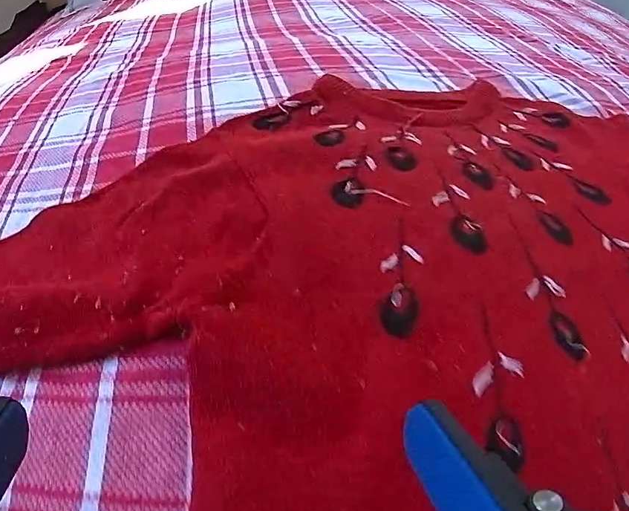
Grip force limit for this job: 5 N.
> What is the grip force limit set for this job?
5 N
> Checking: how far is the surface at (258, 233) from my camera right now, in m?
Looks like 0.244 m.
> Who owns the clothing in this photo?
I can't tell who owns it from the photo.
> How far back from the surface at (174, 263) is the red-and-white plaid bedspread at (76, 115) along the optical axis, in m?
About 0.169 m further away.
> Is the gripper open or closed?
The gripper is open.
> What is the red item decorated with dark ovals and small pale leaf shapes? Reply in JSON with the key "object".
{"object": "sweater"}
